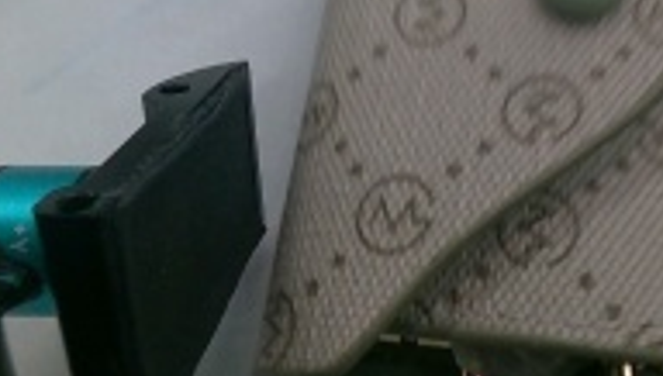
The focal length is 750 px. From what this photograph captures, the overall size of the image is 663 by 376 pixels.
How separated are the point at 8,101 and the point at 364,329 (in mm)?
76

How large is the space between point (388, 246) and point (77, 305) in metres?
0.028

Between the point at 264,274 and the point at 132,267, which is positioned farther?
the point at 264,274

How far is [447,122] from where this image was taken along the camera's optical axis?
0.258 ft

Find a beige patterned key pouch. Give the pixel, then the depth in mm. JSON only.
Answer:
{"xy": [543, 84], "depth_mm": 77}

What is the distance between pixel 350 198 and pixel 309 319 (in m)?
0.013

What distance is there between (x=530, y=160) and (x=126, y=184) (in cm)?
3.8

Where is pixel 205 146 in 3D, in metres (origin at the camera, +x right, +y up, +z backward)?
(-0.012, 0.004, -0.080)

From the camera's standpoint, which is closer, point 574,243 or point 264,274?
point 574,243

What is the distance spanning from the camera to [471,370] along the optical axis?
0.081 m

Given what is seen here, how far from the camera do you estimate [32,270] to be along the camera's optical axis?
7.7 centimetres

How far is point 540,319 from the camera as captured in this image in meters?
0.074

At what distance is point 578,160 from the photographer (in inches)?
2.90

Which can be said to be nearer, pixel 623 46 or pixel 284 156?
pixel 623 46

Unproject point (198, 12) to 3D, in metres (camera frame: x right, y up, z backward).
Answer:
(-0.021, 0.028, -0.123)

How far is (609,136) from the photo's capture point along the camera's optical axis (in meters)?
0.073

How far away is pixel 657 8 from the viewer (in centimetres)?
7.5

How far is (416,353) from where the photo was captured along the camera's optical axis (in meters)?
0.092
